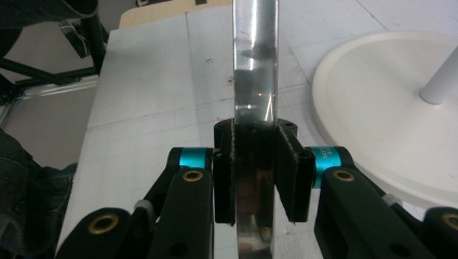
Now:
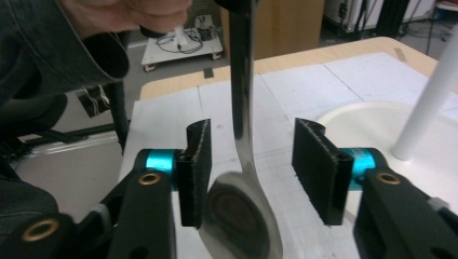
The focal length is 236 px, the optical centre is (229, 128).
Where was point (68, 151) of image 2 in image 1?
[63, 93]
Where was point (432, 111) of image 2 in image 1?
out of view
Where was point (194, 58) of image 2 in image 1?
out of view
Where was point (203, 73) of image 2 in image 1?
[194, 0]
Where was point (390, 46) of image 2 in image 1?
out of view
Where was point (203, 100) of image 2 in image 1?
[192, 30]
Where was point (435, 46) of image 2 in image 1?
out of view
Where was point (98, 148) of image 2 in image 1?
[92, 90]
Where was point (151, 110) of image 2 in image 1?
[130, 41]
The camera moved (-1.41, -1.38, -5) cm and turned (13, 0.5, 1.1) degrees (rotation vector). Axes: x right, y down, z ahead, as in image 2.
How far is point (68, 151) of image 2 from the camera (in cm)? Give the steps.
Same point in image 1: (63, 93)
Lens distortion: small
Without the rotation = (63, 93) rotated by (-13, -0.5, -1.1) degrees = (61, 150)
Shift in x = 61 − 68 = -7 px, too small to triangulate
Depth by eye ≈ 134.4 cm
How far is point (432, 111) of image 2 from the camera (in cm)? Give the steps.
Same point in image 1: out of view, so can't triangulate
Depth by eye ≈ 21.8 cm
